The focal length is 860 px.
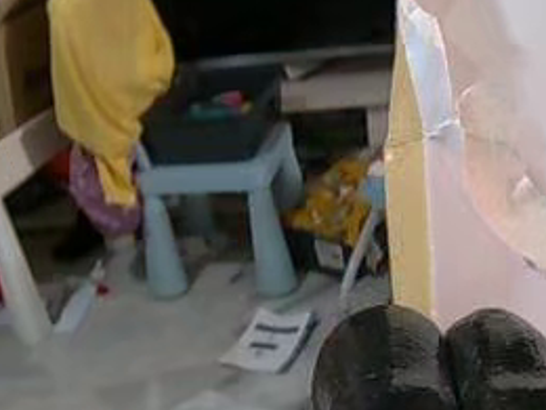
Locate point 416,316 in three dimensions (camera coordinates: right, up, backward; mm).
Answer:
(17, -13, -99)

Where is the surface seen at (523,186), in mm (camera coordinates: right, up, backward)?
(41, 3, -135)

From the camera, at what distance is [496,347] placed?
0.085 m

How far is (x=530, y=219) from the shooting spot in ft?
0.433

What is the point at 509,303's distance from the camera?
0.397 feet

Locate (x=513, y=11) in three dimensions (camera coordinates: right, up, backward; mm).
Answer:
(45, 36, -157)

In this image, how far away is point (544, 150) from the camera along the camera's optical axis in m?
0.143

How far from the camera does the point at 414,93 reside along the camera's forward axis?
139 millimetres

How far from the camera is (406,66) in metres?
0.144

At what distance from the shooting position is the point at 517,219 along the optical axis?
13.1 centimetres

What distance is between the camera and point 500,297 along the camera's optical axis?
4.78 inches

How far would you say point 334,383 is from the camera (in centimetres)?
8.4
